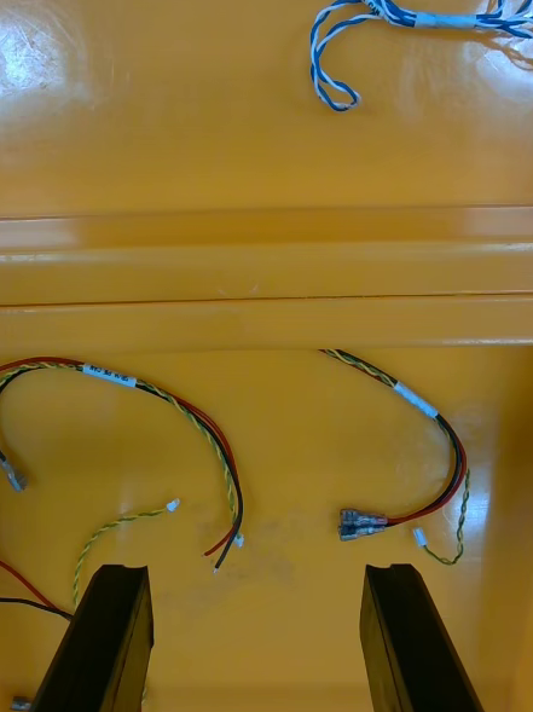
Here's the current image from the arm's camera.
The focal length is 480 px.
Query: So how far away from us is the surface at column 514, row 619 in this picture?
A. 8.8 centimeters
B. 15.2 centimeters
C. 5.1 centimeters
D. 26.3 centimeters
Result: D
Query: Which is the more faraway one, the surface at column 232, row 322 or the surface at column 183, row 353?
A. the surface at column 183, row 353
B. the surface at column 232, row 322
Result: A
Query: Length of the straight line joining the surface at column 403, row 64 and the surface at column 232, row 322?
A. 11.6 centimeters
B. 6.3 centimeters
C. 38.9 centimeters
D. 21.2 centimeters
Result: A
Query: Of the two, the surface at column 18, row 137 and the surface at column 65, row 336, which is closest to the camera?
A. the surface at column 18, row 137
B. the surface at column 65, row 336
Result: B
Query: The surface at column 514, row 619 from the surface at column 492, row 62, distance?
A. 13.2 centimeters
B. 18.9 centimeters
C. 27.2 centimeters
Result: C
